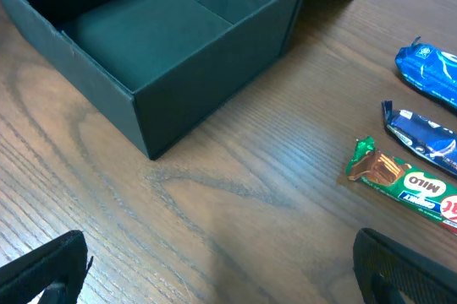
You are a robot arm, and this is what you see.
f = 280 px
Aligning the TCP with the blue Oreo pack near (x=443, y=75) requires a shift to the right.
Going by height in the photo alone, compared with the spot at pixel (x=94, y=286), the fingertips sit higher.
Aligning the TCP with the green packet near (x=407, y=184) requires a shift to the right.
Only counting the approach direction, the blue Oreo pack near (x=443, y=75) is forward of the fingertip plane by 18 cm.
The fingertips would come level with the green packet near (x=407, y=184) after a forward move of 10 cm.
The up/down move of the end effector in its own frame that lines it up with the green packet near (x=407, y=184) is 4 cm down.
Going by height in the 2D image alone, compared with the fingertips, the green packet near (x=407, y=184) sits higher.
